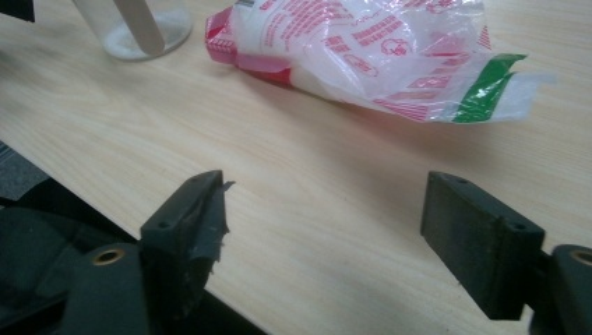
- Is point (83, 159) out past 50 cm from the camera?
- no
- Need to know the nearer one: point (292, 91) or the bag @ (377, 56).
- the bag @ (377, 56)
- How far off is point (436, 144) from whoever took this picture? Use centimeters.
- around 17.6 cm
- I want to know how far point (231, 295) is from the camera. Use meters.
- around 0.139 m
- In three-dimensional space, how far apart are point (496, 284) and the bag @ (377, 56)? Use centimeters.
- around 12.0 cm
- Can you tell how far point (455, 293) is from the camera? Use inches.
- around 5.1 in
